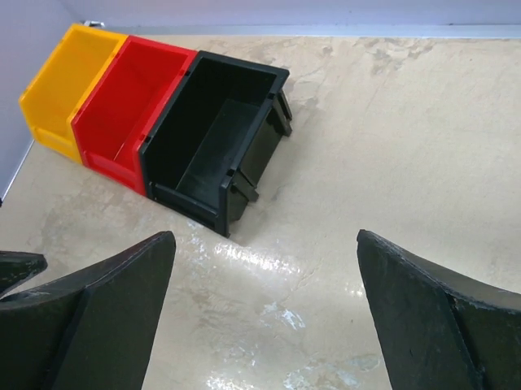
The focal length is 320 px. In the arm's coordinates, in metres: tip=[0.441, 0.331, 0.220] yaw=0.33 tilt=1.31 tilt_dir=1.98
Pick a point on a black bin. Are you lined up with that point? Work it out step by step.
Black bin: at (220, 122)
Going straight down, the gripper lands at: (323, 293)
Offset right in the image ≈ -0.117 m
Offset up in the image ≈ 0.223 m
Image right, in the arm's axes = (cos(yaw), sin(yaw)) = (cos(0.33), sin(0.33)) = (0.946, 0.324)
Image up, in the arm's axes = (-sin(yaw), cos(yaw)) = (-0.324, 0.946)
Move = offset right × image right + offset up × image up = -0.117 × (0.946, 0.324) + 0.223 × (-0.324, 0.946) = (-0.183, 0.173) m
Goal = tip + move = (0.441, 0.331) + (-0.183, 0.173) = (0.258, 0.504) m
Distance to move = √((-0.183)² + 0.173²) = 0.252 m
Lined up (within 0.02 m)? 0.252 ≥ 0.02, so no
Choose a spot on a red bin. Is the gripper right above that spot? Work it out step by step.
Red bin: at (130, 97)
Going straight down, the gripper lands at: (323, 293)
Offset right in the image ≈ -0.239 m
Offset up in the image ≈ 0.266 m
Image right, in the arm's axes = (cos(yaw), sin(yaw)) = (cos(0.33), sin(0.33)) = (0.946, 0.324)
Image up, in the arm's axes = (-sin(yaw), cos(yaw)) = (-0.324, 0.946)
Move = offset right × image right + offset up × image up = -0.239 × (0.946, 0.324) + 0.266 × (-0.324, 0.946) = (-0.312, 0.174) m
Goal = tip + move = (0.441, 0.331) + (-0.312, 0.174) = (0.129, 0.505) m
Distance to move = √((-0.312)² + 0.174²) = 0.357 m
Lined up (within 0.02 m)? 0.357 ≥ 0.02, so no
